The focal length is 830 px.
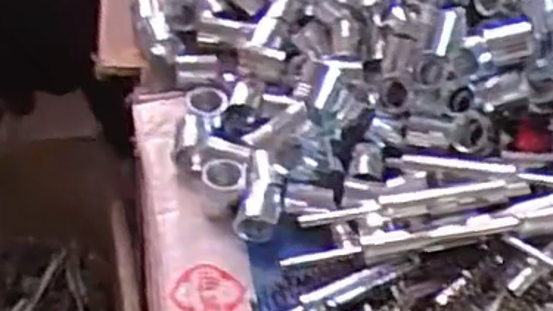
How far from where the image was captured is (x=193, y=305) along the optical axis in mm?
535

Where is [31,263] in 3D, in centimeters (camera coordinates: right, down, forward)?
(-29.7, 13.2, 107.5)

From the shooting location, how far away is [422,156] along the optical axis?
1.990 ft

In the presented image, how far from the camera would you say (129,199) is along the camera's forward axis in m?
1.067

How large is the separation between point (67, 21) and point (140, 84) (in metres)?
0.375

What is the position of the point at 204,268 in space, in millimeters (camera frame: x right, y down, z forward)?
(-46, 74, 557)

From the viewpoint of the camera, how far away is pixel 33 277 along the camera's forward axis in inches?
41.52

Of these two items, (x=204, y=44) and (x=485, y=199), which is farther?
(x=204, y=44)

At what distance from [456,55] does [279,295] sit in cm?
22.2

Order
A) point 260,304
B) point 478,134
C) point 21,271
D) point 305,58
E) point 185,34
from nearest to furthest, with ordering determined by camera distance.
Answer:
point 260,304 < point 478,134 < point 305,58 < point 185,34 < point 21,271

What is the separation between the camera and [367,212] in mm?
565

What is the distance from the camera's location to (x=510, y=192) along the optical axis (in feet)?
1.826

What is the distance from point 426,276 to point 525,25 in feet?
0.663

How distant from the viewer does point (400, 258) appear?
1.803 feet

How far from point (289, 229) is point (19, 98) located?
62.4cm

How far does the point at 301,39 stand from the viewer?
687 mm

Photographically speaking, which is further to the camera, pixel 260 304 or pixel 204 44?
pixel 204 44

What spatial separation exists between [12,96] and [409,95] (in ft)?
2.096

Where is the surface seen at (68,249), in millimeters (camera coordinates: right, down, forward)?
(-257, 118, 1088)

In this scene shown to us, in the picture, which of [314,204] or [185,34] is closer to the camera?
[314,204]

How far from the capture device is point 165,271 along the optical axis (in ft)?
1.802

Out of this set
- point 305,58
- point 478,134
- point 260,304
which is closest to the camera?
point 260,304

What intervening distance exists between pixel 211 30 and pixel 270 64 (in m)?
0.096
